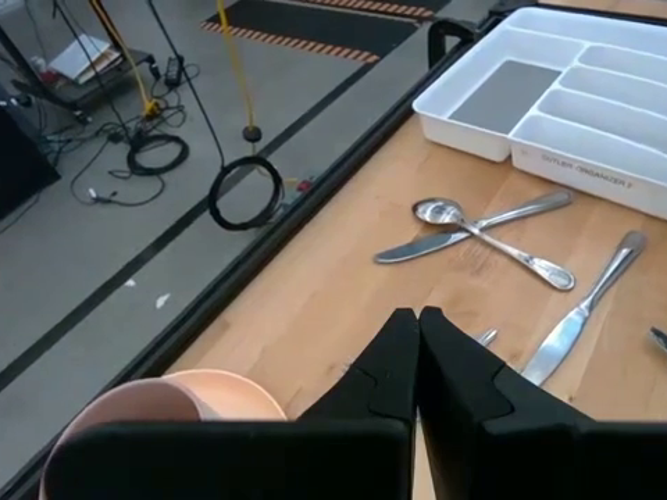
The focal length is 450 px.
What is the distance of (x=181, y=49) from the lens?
304.0cm

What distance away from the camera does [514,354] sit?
0.346 meters

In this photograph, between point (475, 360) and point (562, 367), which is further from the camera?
point (562, 367)

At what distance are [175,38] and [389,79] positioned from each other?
1678 mm

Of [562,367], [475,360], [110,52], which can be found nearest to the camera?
[475,360]

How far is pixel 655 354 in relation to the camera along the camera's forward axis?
320mm

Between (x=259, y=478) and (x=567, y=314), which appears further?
(x=567, y=314)

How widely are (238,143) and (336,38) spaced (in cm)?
109.7

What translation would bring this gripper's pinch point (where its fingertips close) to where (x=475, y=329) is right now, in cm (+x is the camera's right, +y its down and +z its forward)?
(9.9, 4.7, 25.9)

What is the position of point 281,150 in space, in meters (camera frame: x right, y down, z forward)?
(-0.232, -0.453, 2.099)

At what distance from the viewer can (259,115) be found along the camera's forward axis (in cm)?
234.1

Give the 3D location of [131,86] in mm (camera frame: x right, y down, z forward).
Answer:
(-1188, -966, 2789)

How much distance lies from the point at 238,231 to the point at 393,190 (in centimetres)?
135.9

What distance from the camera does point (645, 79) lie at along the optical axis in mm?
479

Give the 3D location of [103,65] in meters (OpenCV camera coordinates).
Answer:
(-1.276, -1.028, 2.644)

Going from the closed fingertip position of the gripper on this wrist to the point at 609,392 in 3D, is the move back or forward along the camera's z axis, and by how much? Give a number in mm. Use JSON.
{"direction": "forward", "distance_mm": 203}

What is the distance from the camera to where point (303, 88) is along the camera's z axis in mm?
2445

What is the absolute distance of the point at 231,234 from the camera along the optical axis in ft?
5.848

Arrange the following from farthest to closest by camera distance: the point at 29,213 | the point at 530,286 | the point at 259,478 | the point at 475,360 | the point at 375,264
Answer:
1. the point at 29,213
2. the point at 375,264
3. the point at 530,286
4. the point at 475,360
5. the point at 259,478

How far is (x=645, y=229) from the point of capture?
39.5 centimetres

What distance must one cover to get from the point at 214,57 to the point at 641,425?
3172 millimetres

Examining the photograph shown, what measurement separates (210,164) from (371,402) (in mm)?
2183

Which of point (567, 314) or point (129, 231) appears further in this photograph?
point (129, 231)

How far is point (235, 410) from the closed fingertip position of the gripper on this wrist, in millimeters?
288

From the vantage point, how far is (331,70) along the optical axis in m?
2.524

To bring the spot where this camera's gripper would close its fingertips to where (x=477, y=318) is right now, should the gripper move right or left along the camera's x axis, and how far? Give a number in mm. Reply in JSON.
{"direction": "right", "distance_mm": 102}

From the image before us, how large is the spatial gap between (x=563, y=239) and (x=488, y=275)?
0.275 ft
